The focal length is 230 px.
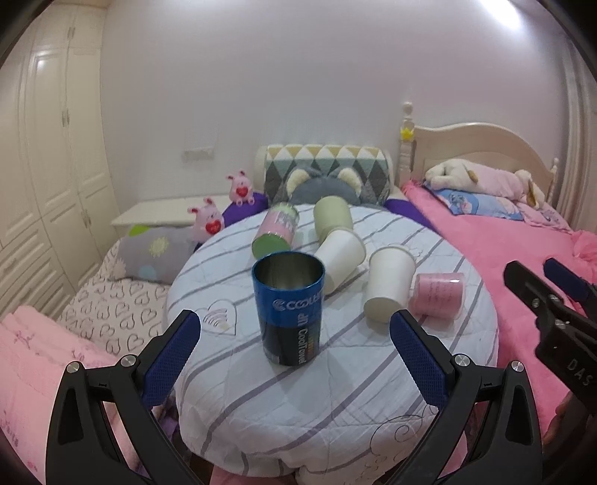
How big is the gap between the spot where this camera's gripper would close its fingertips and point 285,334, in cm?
8.4

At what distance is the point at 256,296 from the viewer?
0.656ft

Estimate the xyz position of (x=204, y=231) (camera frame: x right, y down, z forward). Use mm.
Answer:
(-289, -44, 709)

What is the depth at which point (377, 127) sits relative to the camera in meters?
1.142

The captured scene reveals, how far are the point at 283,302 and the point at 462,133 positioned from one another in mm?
1553

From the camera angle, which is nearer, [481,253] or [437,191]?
[481,253]

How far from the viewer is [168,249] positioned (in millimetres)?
1010

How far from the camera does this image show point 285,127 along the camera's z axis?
1.208m

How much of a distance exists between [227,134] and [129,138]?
851mm

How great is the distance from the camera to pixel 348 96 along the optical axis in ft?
3.505

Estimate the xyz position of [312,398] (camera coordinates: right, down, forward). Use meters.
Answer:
(0.019, 0.153, 0.193)

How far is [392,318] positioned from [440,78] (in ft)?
5.083

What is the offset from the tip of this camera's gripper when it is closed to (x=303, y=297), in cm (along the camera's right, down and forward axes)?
(0.8, 0.8, 5.3)

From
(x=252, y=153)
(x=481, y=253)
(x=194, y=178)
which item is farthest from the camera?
(x=194, y=178)

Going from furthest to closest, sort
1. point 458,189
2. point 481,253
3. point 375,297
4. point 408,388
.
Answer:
1. point 458,189
2. point 481,253
3. point 375,297
4. point 408,388

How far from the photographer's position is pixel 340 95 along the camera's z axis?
1072mm

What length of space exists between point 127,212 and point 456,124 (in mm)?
2335

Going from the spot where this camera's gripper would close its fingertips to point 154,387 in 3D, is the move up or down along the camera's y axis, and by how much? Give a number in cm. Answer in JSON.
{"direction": "down", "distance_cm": 1.7}

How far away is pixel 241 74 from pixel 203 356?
140.1cm

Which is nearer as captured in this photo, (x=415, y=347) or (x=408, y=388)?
(x=415, y=347)

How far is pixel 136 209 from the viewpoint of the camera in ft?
4.598

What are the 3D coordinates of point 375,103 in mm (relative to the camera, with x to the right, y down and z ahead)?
(464, -798, 1068)

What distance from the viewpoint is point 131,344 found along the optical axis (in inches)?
26.34

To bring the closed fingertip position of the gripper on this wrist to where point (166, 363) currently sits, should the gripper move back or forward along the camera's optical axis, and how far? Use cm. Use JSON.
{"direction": "back", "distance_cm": 5.8}

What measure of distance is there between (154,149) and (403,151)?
1.653m

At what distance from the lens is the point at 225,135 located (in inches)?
49.79
